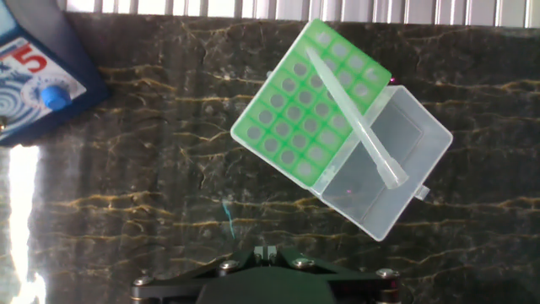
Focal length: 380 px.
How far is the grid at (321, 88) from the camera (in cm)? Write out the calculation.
Real span ≈ 12.2 cm
Opposite edges: (269, 161), (353, 45)
Span in pixels = √((353 − 269)² + (161 − 45)²) = 143 px
Depth = focal length × real span / span in pixels = 380 × 12.2 / 143 = 32.4 cm
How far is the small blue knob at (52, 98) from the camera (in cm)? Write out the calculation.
Real span ≈ 2.3 cm
Opposite edges: (44, 103), (66, 91)
Span in pixels = √((66 − 44)² + (103 − 91)²) = 25 px
Depth = focal length × real span / span in pixels = 380 × 2.3 / 25 = 35.0 cm
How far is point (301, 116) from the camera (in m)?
0.325
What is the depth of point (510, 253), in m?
0.477
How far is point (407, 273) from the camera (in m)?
0.467
